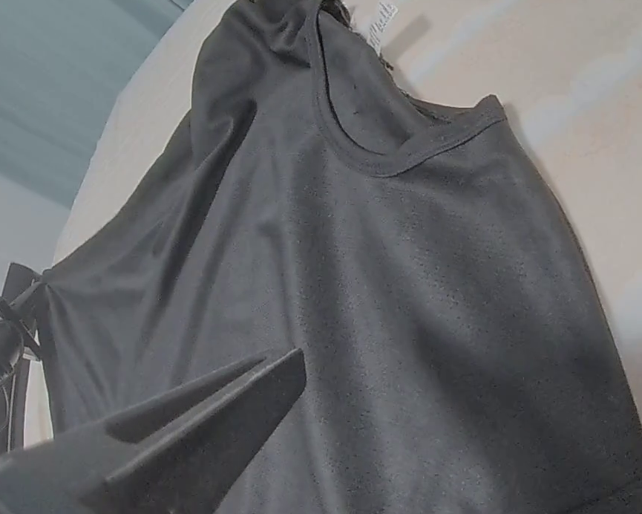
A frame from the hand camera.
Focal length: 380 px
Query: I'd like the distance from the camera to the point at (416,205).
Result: 15.0 cm
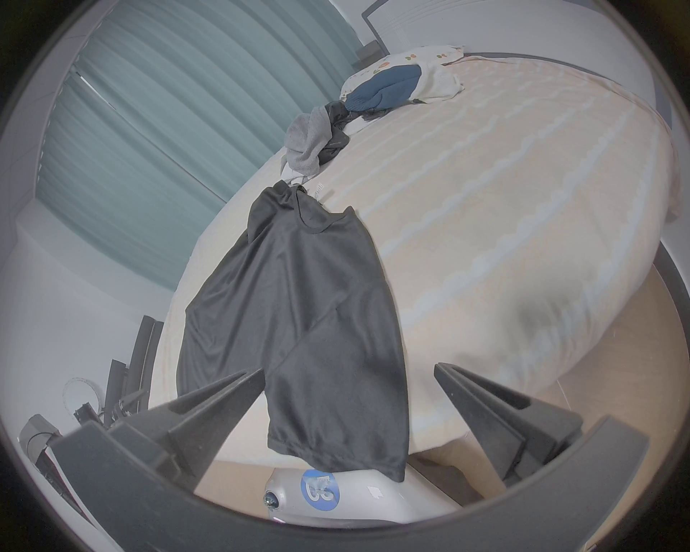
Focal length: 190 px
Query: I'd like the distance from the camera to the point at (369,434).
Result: 11.7 cm
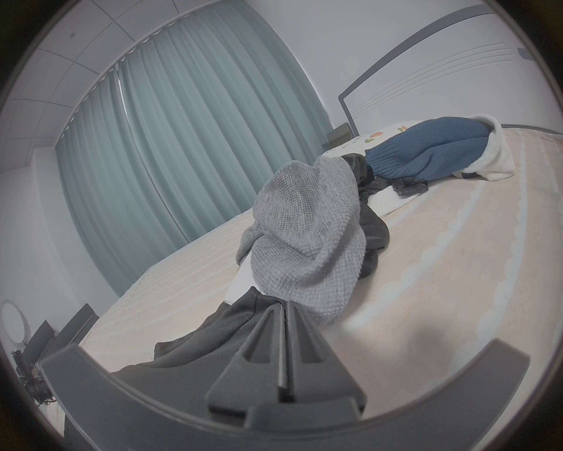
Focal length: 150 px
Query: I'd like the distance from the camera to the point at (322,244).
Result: 10.6 cm
